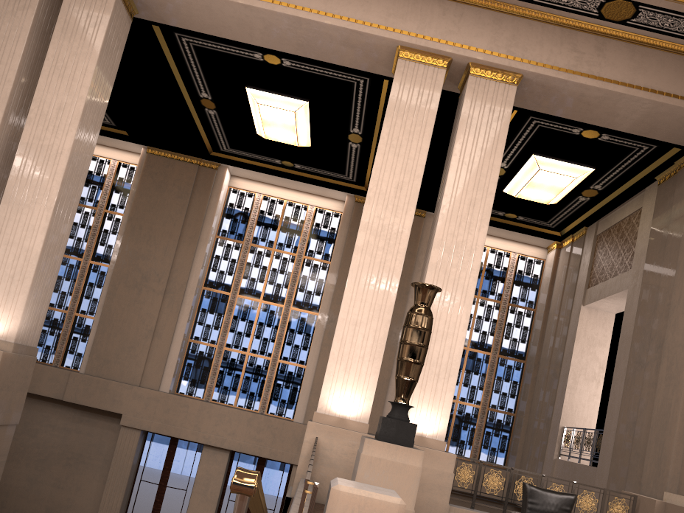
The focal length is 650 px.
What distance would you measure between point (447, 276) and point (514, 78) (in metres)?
3.03

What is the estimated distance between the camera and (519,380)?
1583 centimetres

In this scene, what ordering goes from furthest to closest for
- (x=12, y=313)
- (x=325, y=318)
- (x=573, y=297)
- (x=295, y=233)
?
1. (x=295, y=233)
2. (x=325, y=318)
3. (x=573, y=297)
4. (x=12, y=313)

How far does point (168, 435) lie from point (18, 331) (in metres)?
6.54

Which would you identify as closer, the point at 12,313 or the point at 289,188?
the point at 12,313

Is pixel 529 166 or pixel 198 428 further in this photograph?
pixel 198 428

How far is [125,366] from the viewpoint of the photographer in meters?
15.0

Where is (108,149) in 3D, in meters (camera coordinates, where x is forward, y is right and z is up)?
(16.85, -5.89, 2.66)

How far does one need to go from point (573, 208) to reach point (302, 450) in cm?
892

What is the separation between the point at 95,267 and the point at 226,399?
4609 millimetres

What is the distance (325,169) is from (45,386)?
8091 millimetres

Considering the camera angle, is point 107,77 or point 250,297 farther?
point 250,297

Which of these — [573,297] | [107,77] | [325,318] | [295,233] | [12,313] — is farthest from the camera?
[295,233]

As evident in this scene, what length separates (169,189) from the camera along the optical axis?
1601 cm

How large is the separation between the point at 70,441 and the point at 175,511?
299 centimetres

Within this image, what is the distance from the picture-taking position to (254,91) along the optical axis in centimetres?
1219

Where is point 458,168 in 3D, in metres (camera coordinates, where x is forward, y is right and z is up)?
(9.19, 1.62, 1.21)

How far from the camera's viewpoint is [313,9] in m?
9.47

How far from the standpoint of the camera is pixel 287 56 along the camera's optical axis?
34.6 ft

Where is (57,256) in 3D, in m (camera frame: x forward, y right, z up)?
(9.26, -4.02, 0.00)

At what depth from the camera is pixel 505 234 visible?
1633cm

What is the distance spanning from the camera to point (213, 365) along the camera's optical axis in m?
15.7

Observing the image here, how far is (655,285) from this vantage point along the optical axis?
10.5 m
